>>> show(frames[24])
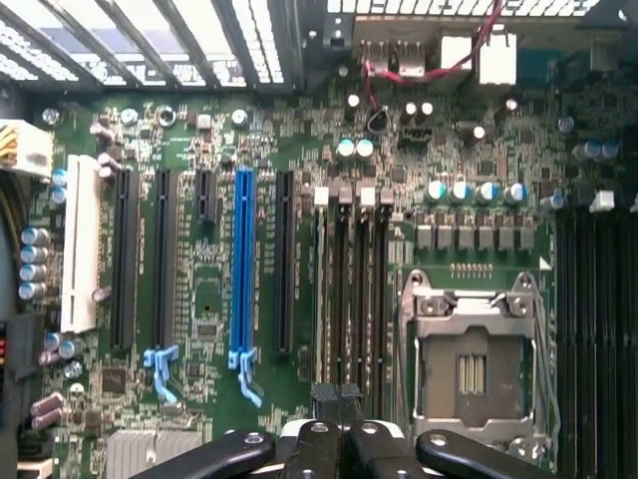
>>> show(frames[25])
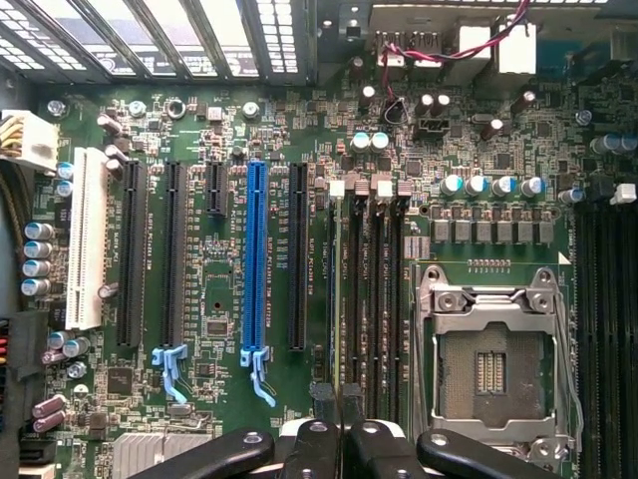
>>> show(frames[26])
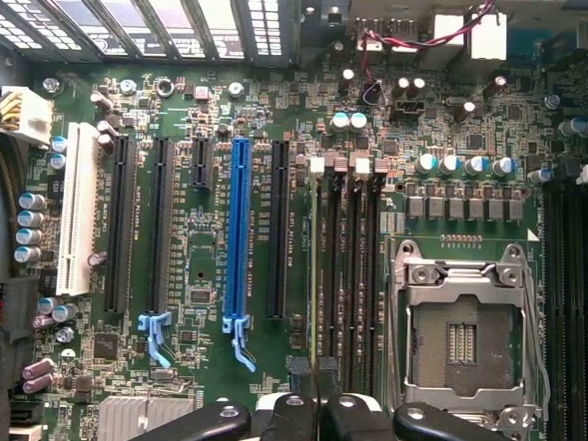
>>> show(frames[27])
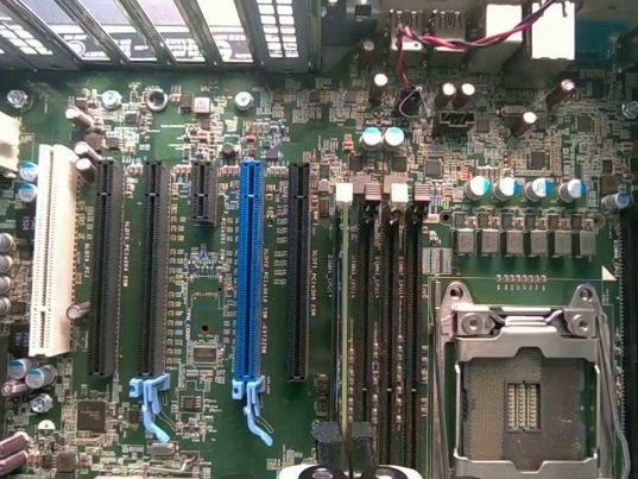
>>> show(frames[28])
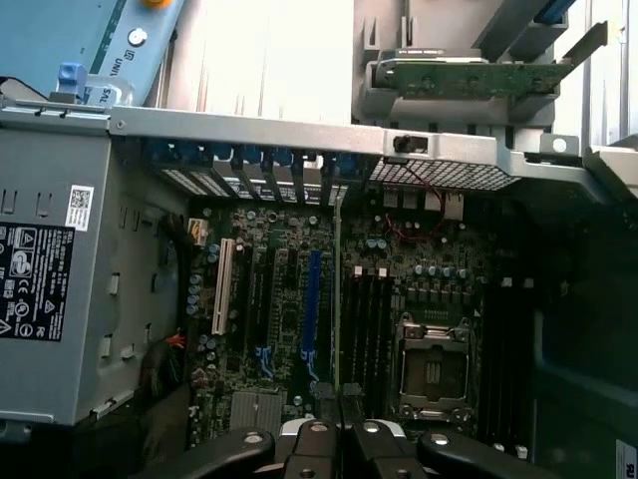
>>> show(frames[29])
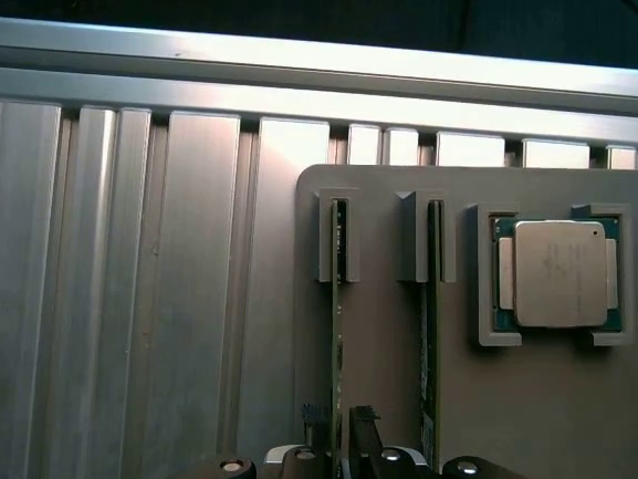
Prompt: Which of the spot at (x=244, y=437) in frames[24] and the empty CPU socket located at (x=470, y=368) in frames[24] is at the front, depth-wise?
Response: The spot at (x=244, y=437) in frames[24].

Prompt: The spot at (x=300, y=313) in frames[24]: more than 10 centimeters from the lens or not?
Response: Yes.

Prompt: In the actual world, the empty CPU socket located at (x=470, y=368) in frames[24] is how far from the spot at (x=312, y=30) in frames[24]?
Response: Approx. 18.2 centimeters.

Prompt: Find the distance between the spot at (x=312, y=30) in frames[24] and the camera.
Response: Approx. 18.2 centimeters.

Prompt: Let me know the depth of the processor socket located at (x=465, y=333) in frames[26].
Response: Approx. 20.1 centimeters.

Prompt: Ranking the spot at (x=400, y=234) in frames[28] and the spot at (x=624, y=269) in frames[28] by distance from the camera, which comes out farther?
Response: The spot at (x=400, y=234) in frames[28].

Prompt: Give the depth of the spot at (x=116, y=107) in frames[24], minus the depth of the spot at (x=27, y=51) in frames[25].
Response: 3.4 centimeters.

